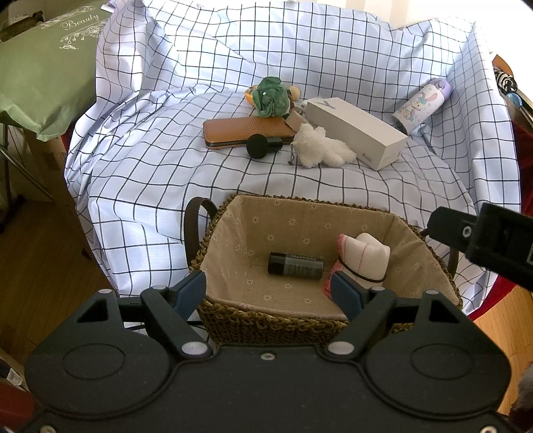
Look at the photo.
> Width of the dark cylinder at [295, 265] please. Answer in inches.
Approx. 1.1 in
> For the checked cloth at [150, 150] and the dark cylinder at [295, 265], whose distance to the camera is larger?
The checked cloth
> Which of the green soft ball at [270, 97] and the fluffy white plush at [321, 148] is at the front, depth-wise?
The fluffy white plush
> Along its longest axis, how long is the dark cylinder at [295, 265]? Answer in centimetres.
Approx. 6.8 cm
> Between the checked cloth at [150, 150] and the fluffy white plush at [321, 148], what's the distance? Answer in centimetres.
Approx. 26.1 cm
